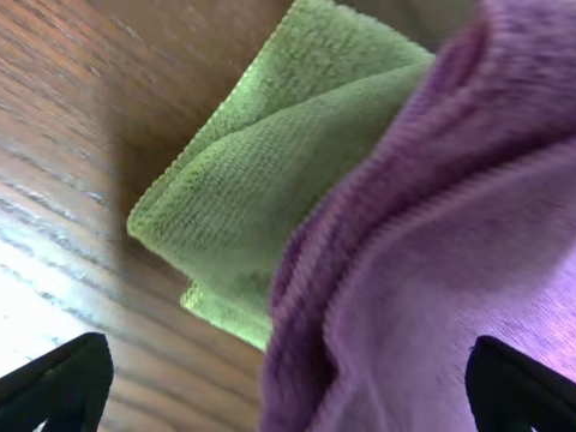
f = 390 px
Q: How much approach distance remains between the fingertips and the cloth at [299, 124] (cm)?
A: 4.4 centimetres.
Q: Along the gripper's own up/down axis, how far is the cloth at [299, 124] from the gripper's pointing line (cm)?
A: Offset is 4.6 centimetres up.
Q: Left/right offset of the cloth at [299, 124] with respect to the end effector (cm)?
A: For the cloth at [299, 124]: 0.5 centimetres right.
